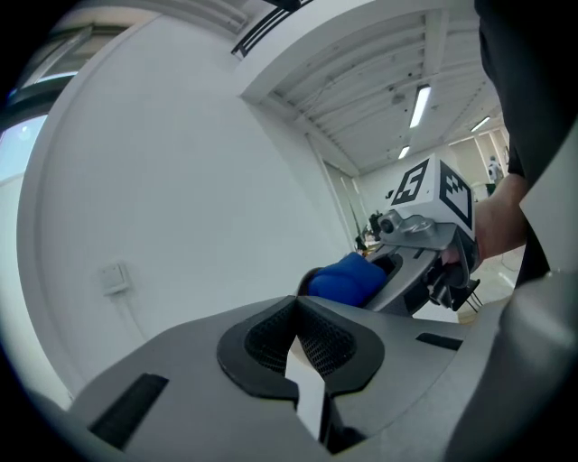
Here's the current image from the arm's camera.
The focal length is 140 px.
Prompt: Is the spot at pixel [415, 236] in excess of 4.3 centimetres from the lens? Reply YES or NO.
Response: YES

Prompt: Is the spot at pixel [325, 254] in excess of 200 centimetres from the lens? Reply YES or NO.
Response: NO

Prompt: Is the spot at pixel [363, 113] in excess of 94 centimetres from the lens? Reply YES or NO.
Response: YES

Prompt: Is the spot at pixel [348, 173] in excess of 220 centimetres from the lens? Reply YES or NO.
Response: YES

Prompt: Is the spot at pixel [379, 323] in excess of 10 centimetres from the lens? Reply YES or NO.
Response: NO

